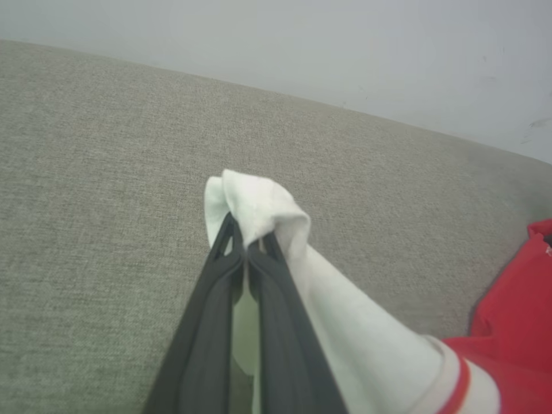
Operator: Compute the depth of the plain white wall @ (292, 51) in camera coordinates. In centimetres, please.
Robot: 47.5 cm
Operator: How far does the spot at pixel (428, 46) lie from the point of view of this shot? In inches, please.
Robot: 19.7 in
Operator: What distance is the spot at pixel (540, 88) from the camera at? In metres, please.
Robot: 0.589 m
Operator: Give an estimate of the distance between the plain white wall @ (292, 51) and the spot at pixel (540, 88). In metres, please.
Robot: 0.538 m
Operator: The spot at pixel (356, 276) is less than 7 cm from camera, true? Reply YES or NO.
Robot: NO
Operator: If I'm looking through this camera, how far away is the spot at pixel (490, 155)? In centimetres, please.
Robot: 39.9 cm
